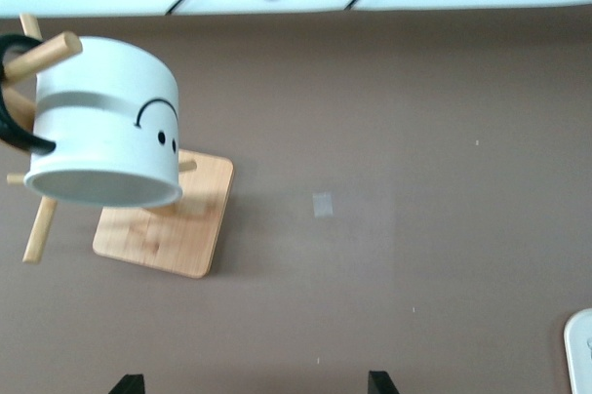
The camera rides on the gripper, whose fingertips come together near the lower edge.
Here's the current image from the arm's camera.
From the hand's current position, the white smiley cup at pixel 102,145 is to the left.
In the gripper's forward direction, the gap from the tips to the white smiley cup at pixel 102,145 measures 6cm.
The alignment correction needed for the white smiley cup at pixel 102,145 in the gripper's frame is 9cm to the left and 11cm up.
